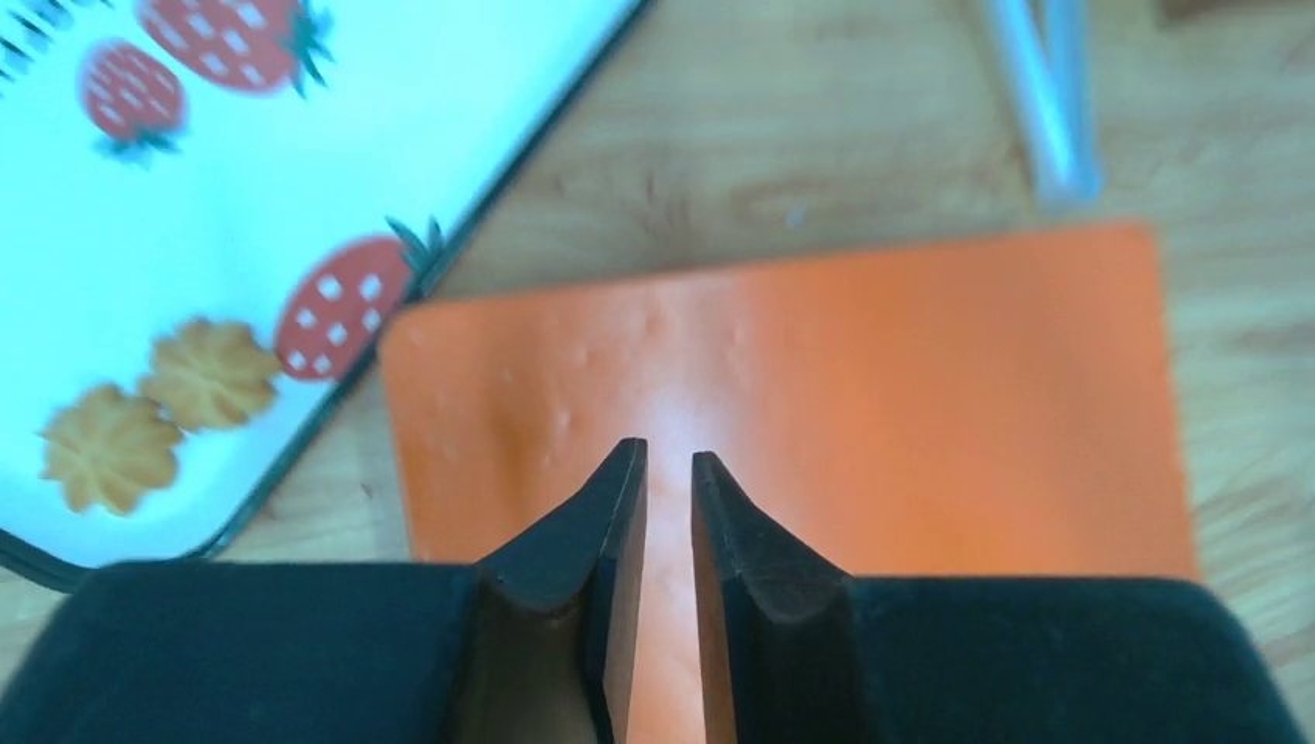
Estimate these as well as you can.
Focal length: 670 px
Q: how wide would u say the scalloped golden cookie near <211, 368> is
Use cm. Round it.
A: 4 cm.
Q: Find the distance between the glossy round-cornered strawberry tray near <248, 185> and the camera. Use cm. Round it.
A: 25 cm.
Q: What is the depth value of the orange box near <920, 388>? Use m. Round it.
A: 0.25 m.
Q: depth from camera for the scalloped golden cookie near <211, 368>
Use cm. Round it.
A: 25 cm.
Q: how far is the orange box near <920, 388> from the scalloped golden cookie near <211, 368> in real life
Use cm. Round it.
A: 27 cm.
